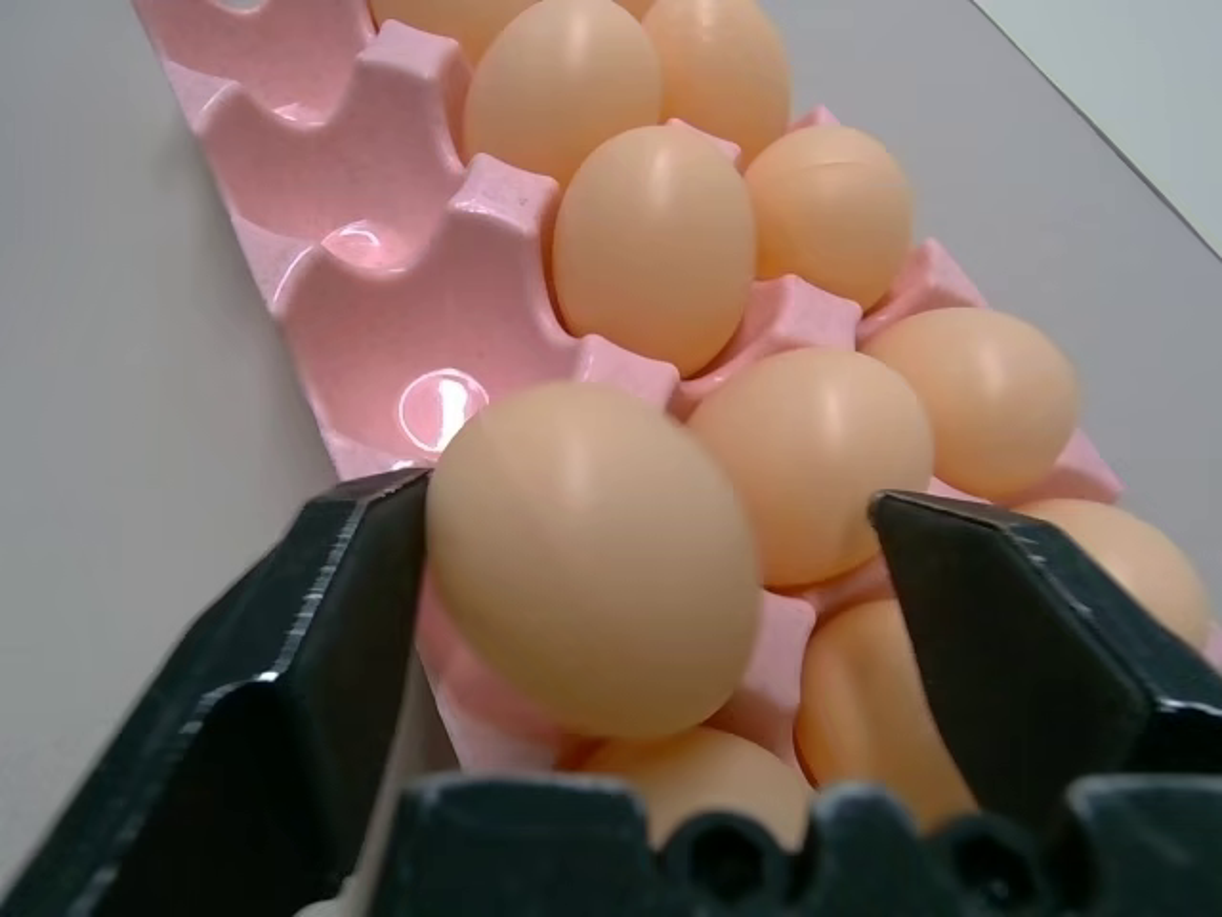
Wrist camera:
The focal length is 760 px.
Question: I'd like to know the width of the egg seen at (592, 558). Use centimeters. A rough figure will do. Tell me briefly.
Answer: The span of the egg seen at (592, 558) from edge to edge is 5 centimeters.

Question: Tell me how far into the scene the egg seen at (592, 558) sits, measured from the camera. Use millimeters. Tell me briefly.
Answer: Looking through the camera, the egg seen at (592, 558) is about 82 millimeters away.

